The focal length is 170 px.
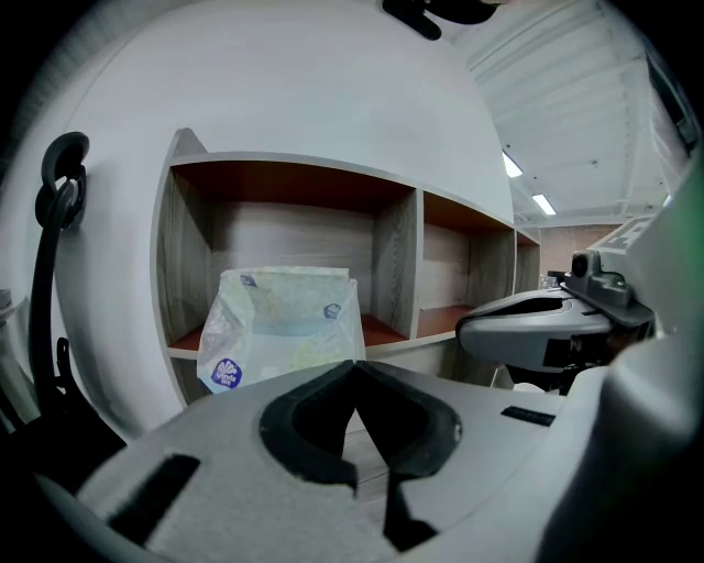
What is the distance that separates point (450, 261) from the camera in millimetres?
390

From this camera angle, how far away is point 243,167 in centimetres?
14.2

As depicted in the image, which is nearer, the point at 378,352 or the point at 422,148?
the point at 378,352

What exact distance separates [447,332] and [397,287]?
10.6 centimetres

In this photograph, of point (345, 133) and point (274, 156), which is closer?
point (274, 156)

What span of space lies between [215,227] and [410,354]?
48.8 cm

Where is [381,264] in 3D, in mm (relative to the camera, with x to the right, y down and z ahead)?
(50, -29, 292)

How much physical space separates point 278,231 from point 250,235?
0.164 ft

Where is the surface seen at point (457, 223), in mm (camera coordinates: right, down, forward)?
(229, -127, 322)

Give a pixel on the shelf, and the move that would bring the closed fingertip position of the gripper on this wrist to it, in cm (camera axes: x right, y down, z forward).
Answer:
[396,258], offset (5.7, -8.6, 13.4)

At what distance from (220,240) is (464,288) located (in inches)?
22.78

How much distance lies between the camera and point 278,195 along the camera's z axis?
0.23 m

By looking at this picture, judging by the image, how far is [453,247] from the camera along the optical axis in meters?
0.39

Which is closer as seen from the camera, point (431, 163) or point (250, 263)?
point (250, 263)

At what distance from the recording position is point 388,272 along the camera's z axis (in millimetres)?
265

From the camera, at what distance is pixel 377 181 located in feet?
0.60

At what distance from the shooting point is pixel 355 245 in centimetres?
31.2

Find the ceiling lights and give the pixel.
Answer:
[543, 205]

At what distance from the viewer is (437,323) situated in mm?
279
